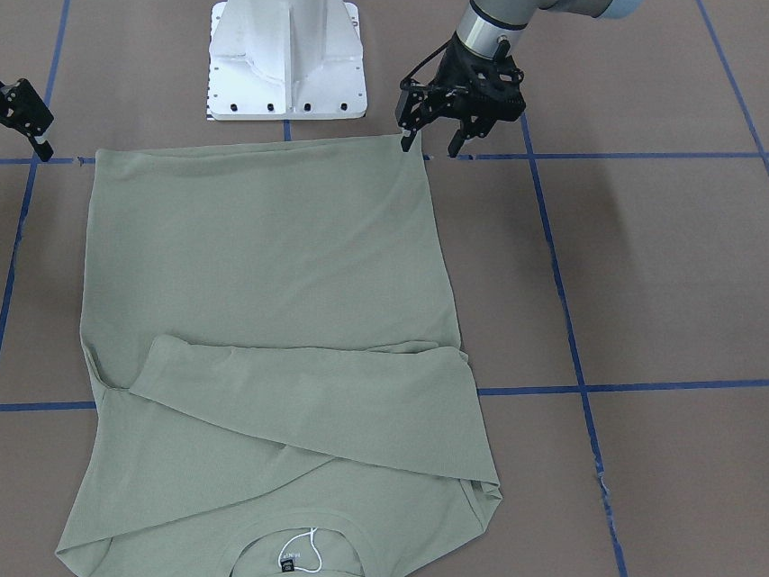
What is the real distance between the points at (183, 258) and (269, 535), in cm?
41.1
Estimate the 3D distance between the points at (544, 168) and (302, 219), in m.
0.408
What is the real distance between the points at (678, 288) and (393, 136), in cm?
49.8
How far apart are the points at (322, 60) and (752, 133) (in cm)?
74.7
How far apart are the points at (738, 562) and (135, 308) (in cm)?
85.1
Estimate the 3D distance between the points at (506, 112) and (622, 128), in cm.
43.8
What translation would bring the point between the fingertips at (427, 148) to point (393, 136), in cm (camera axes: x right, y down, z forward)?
-4.2, -4.6, 9.9
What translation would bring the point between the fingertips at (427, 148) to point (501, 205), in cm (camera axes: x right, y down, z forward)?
12.4, 7.6, 5.3
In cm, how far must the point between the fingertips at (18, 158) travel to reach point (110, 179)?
15.9
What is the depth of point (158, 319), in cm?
87.1
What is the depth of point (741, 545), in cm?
78.1
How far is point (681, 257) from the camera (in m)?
0.960
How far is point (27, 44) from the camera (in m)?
1.075
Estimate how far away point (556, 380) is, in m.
0.862
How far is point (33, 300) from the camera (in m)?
0.879
